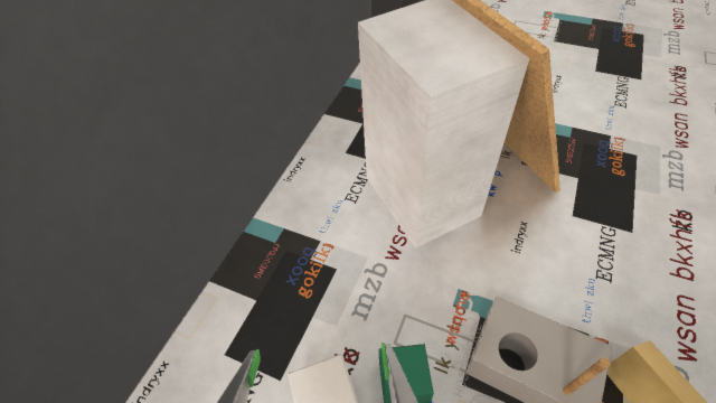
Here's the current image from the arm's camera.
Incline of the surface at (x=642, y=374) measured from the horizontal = 90 deg
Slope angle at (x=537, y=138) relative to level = 65 deg
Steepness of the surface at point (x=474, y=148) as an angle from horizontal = 90 deg
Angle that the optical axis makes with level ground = 53 deg
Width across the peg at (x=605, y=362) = 0.5 cm
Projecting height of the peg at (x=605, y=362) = 5.6 cm
